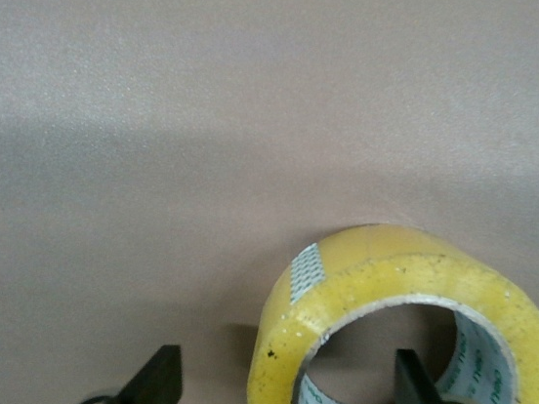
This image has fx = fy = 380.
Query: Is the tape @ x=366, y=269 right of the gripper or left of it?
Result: With the gripper as reference, the tape @ x=366, y=269 sits to the right.
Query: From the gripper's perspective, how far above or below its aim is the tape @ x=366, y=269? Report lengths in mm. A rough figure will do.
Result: Looking through the wrist camera, the vertical separation between the gripper's forward line and the tape @ x=366, y=269 is 54 millimetres up.
